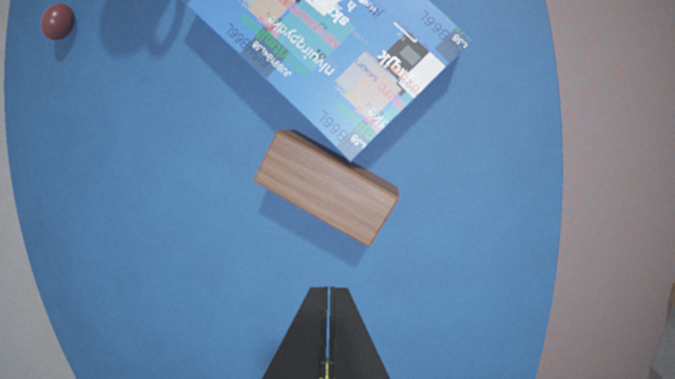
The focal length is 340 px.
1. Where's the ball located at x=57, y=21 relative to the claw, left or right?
left
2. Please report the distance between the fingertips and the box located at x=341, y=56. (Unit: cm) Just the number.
12.7
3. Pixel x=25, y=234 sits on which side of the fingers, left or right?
left
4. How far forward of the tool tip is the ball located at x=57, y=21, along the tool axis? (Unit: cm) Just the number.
15.9
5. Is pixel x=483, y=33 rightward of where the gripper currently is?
Yes
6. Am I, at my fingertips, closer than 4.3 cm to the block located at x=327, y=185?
No
